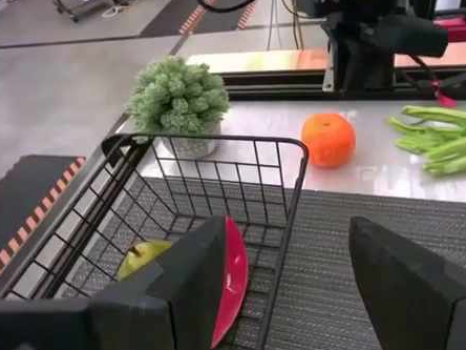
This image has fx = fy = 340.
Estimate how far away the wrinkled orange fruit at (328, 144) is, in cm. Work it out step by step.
Actual size ≈ 7.2 cm
Edges: (328, 114), (328, 167)
Size in the image = 167 - 114 = 53 px
Depth = focal length · actual size / size in the image = 340 · 7.2 / 53 = 46.2 cm
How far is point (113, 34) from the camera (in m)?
3.10
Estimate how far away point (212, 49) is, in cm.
252.7
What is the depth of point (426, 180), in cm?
42.3
